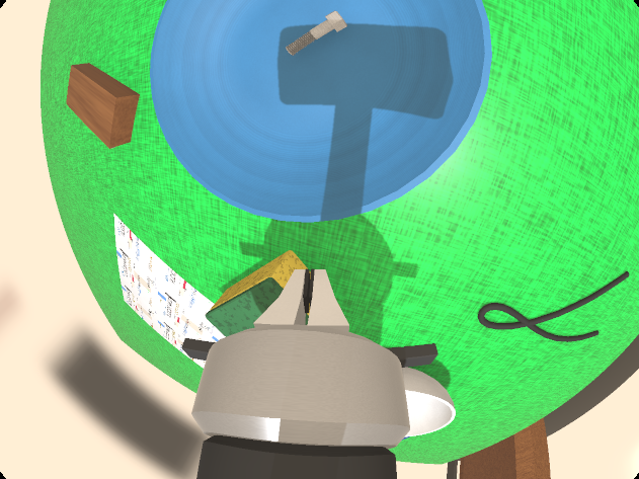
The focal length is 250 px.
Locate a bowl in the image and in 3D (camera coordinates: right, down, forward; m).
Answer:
(318,99), at (-0.001, -0.068, 0.107)

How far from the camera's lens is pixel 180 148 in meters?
0.112

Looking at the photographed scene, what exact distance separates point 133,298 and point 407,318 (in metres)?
0.384

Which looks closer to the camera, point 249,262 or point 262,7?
point 262,7

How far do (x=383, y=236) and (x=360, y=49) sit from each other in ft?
0.330

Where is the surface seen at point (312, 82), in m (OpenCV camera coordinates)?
(-0.003, -0.076, 0.103)

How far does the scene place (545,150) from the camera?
0.084 meters

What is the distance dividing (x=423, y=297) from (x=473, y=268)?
0.038m

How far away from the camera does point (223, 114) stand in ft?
0.386

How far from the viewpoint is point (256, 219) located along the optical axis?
0.157m

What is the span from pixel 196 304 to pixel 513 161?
29.1 centimetres

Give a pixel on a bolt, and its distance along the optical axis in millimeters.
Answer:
[318,31], 83 millimeters

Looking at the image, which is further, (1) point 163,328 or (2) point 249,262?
(1) point 163,328

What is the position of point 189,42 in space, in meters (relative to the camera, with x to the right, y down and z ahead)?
(-0.072, -0.110, 0.092)

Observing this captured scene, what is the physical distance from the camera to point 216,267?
19.3cm

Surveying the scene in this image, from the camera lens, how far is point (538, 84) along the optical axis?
70 mm

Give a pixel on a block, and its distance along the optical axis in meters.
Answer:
(102, 103), 0.118 meters

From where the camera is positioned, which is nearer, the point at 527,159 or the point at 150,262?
the point at 527,159

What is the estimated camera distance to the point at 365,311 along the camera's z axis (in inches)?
6.68

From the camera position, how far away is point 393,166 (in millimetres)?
96
